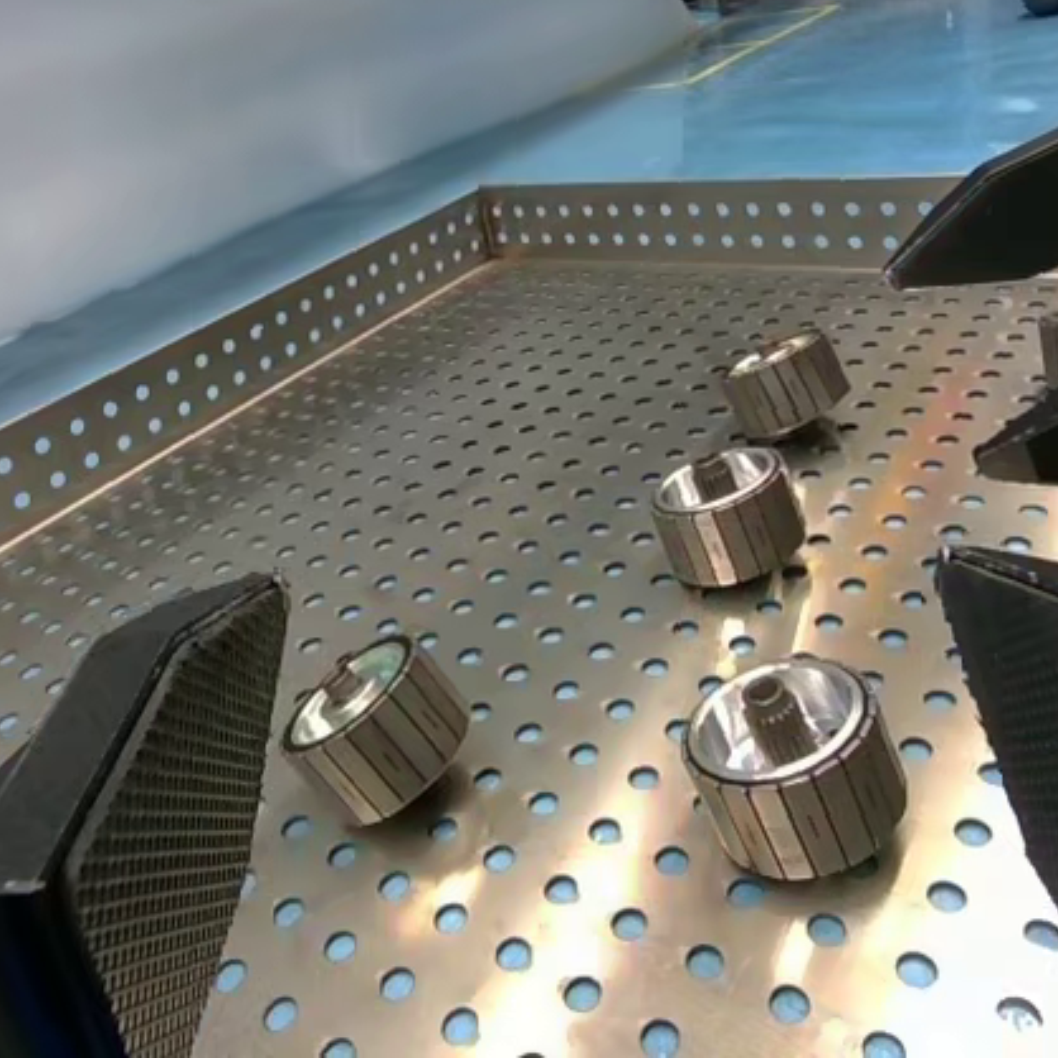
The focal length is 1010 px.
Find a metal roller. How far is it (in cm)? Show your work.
Location: (788, 753)
Endpoints: (752, 672), (843, 870)
Size in the image = √((843 − 752)² + (870 − 672)²) = 218 px
Real size ≈ 3.8 cm
Depth = focal length × real size / size in the image = 1010 × 3.8 / 218 = 17.6 cm
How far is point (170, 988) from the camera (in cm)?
7.2
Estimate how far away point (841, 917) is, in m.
0.18
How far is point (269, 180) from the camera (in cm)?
72.2
